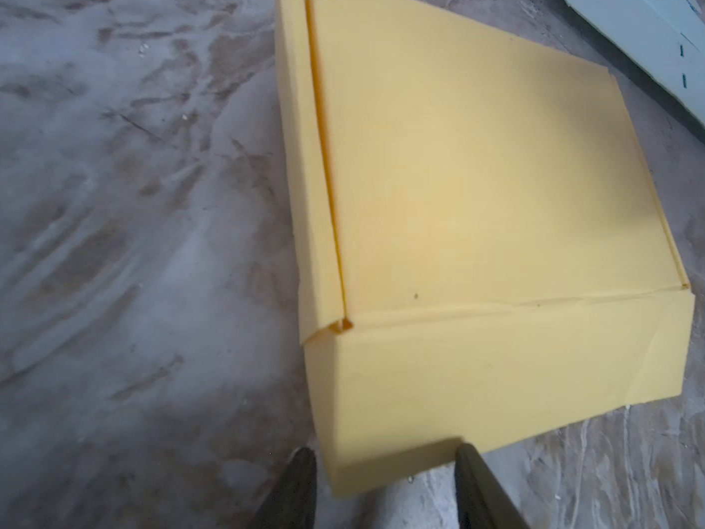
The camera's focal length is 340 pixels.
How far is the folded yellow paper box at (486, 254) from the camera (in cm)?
11.0
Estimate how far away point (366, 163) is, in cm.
9.2
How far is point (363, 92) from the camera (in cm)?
9.8
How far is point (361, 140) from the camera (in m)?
0.093
